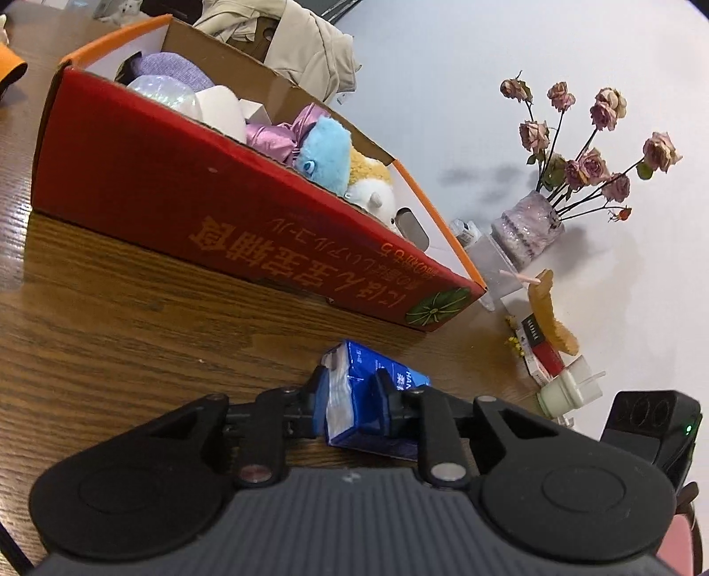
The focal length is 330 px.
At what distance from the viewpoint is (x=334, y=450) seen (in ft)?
0.483

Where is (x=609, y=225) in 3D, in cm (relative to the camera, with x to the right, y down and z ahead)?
(62.1, -16.9, 61.0)

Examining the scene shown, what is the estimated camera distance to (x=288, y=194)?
139 mm

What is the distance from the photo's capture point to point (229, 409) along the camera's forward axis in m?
0.094

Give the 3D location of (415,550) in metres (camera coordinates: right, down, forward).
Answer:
(0.009, 0.039, 0.038)

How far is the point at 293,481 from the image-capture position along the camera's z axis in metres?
0.056

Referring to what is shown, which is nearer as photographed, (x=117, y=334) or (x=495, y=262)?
(x=117, y=334)

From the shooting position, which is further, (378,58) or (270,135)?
(378,58)

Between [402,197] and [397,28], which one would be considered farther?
[397,28]

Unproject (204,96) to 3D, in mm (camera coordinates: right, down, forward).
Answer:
(-88, -118, 155)

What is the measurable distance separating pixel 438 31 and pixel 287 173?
1685 mm

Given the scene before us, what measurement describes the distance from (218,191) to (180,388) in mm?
82

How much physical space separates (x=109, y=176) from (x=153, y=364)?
0.259 feet

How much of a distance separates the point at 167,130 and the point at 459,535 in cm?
14.2

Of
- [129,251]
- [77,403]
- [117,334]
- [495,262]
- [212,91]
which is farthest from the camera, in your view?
[495,262]

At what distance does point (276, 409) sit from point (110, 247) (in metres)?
0.110

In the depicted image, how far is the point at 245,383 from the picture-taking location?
5.44 inches

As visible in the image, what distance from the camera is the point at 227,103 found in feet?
0.553

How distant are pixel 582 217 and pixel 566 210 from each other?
0.379ft

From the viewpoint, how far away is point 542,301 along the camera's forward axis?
0.549 m

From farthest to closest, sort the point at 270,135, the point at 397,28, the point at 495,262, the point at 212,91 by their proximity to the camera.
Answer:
the point at 397,28 → the point at 495,262 → the point at 270,135 → the point at 212,91

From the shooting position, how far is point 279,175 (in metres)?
0.132

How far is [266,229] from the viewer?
0.500 feet
